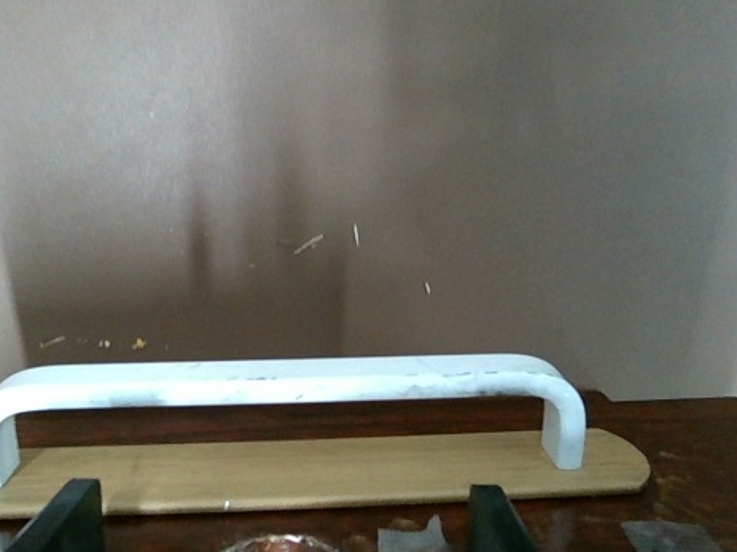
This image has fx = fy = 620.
Measured only along the gripper's pointing direction, how far away from the fingertips is the white handle at (269,395) (inches)? Leave out the unit. 0.4
How much do the fingers need to go left or right to get in line with the white handle at (269,395) (inches)? 0.2 left
